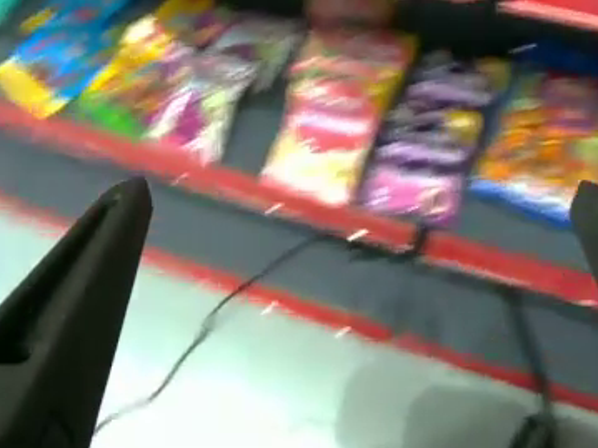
Point (149, 323) farther than point (120, 67) by? Use inches. Format: JSON -> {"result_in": 12}
Between point (303, 112) and point (358, 413), how far is it? Use inches. Format: JSON -> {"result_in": 23}
what depth is point (378, 390) at
Use inches. Format: JSON -> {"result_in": 40}
How big is the depth gap between point (368, 397) and point (303, 112)? Use inches. Format: JSON -> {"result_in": 13}
